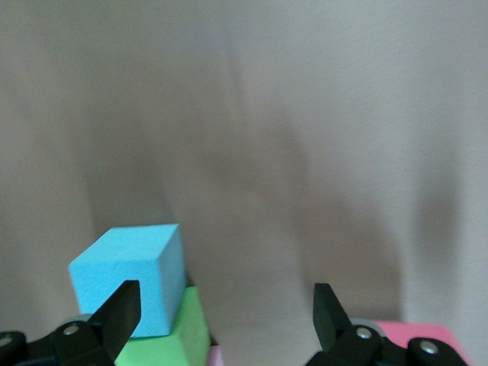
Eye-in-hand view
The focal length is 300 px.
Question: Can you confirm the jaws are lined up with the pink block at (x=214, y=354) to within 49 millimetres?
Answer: no

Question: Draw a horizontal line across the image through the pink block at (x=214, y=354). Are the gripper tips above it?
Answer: yes

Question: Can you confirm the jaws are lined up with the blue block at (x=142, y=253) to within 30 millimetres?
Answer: no

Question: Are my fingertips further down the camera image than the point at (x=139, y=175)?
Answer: yes

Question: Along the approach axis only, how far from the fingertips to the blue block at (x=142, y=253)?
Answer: 34 millimetres

